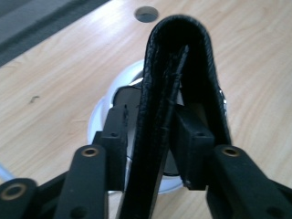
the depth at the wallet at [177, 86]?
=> The wallet at [177, 86] sits about 90 mm away.
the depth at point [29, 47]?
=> Point [29, 47] sits about 1085 mm away.
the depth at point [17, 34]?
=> Point [17, 34] sits about 1121 mm away.
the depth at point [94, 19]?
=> Point [94, 19] sits about 389 mm away.
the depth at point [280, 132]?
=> Point [280, 132] sits about 304 mm away.
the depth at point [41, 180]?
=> Point [41, 180] sits about 252 mm away.
